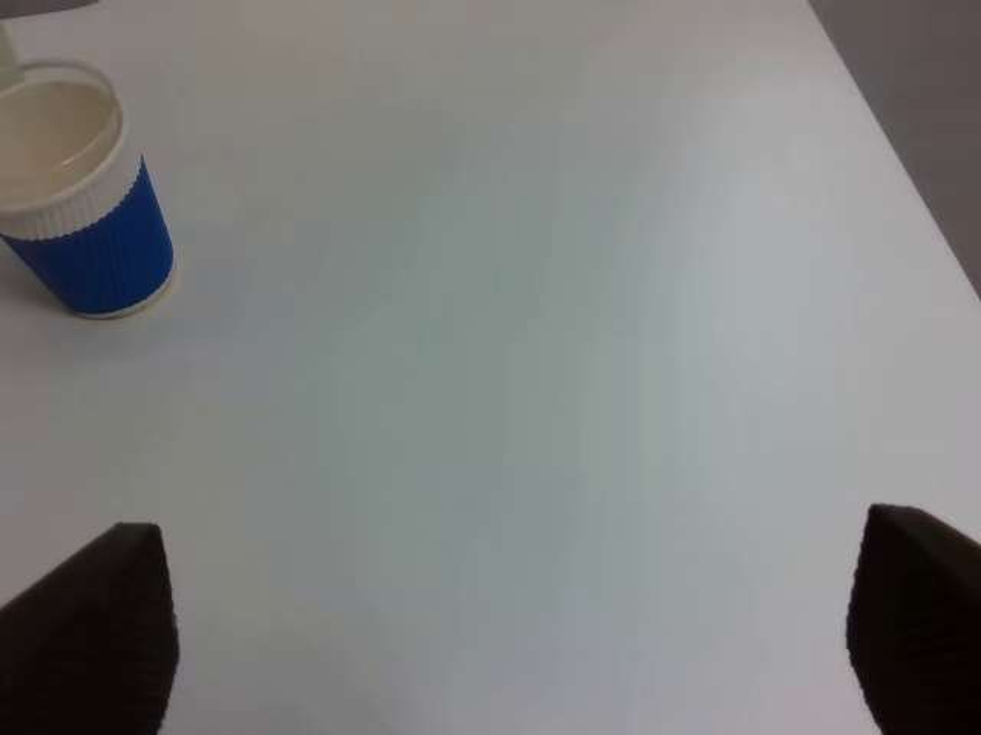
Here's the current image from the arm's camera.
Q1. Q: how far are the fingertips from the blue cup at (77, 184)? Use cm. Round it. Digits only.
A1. 32

